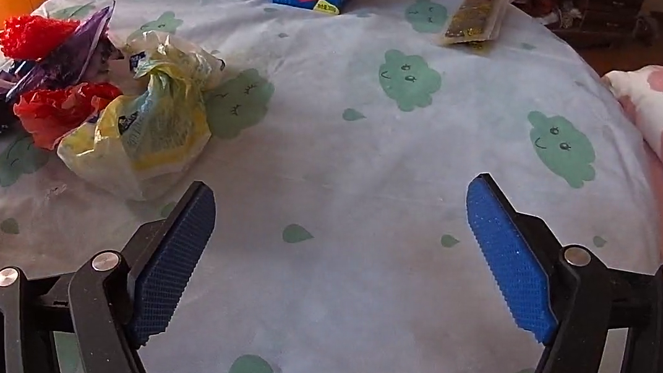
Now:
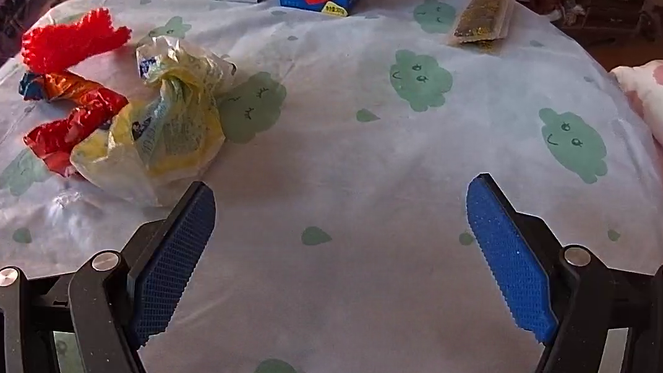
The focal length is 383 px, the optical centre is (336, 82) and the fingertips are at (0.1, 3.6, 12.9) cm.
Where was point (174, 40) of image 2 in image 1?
[164, 35]
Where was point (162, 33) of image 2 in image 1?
[154, 27]
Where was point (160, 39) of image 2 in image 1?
[150, 34]
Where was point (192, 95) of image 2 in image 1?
[179, 90]
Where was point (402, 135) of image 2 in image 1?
[388, 135]
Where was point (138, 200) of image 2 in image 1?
[122, 193]
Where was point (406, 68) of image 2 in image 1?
[395, 68]
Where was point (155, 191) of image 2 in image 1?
[140, 185]
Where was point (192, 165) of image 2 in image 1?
[177, 160]
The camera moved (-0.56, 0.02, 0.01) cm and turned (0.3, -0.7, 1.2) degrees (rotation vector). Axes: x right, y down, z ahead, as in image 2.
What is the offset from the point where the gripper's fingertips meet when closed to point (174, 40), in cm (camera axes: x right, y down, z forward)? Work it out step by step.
Same point in image 1: (164, 35)
Lens distortion: too large to triangulate
Depth ≈ 26.0 cm
Right of the camera ≈ -11.8 cm
Down from the camera ≈ -3.0 cm
Offset = (right, down, depth) - fingertips = (-11.8, -3.0, 26.0) - (0.1, 3.6, 12.9) = (-11.9, -6.6, 13.1) cm
Would closing now pinch that exact spot? no
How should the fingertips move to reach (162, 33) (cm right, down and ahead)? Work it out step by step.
Same point in image 1: (154, 27)
Lens distortion: too large to triangulate
Depth ≈ 32.5 cm
Right of the camera ≈ -16.0 cm
Down from the camera ≈ -4.5 cm
Offset = (right, down, depth) - fingertips = (-16.0, -4.5, 32.5) - (0.1, 3.6, 12.9) = (-16.1, -8.1, 19.6) cm
Would closing now pinch that exact spot? no
